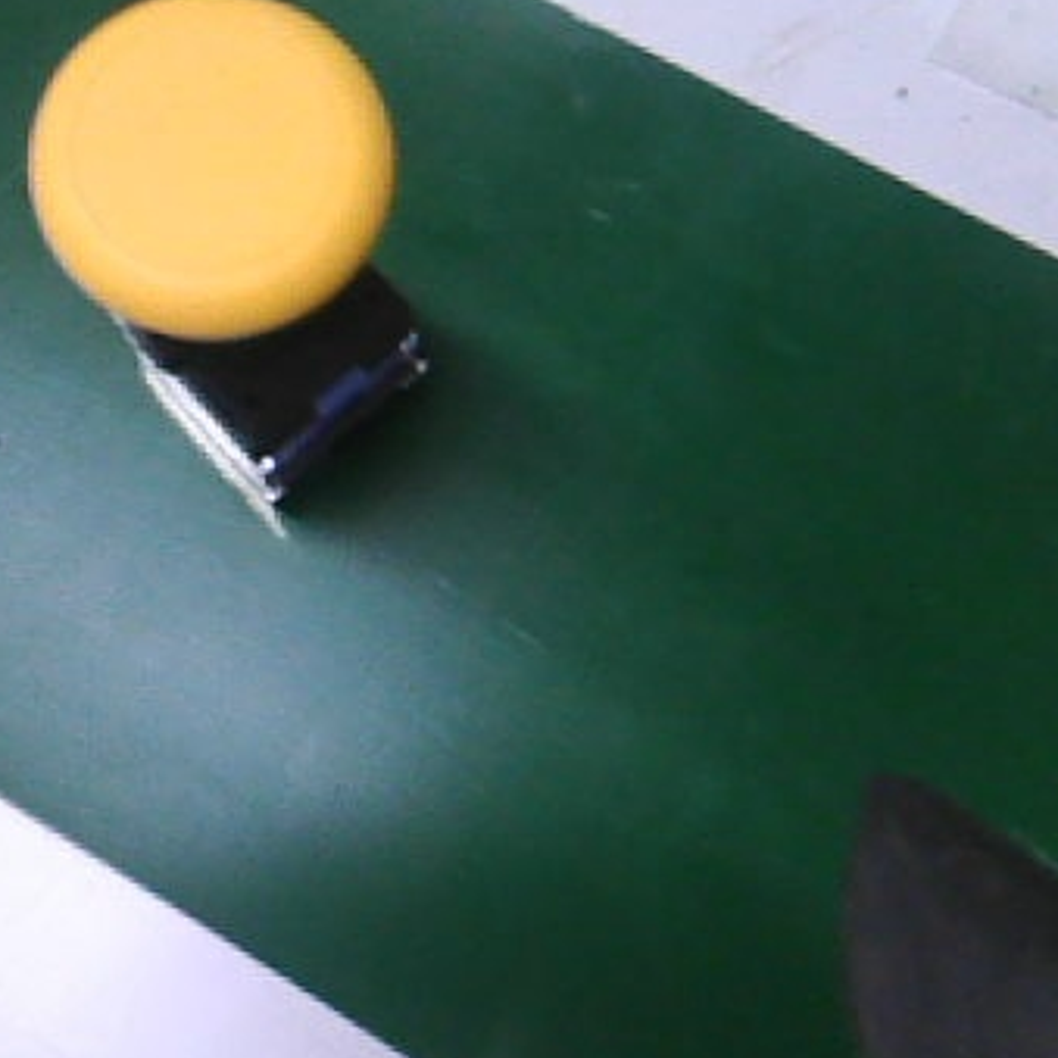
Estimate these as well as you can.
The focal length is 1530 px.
Prompt: Quick one: is the yellow button near (210, 151) under 2 centimeters wide?
Response: nope

Prompt: what depth is the yellow button near (210, 151) at
Response: about 15.5 centimeters

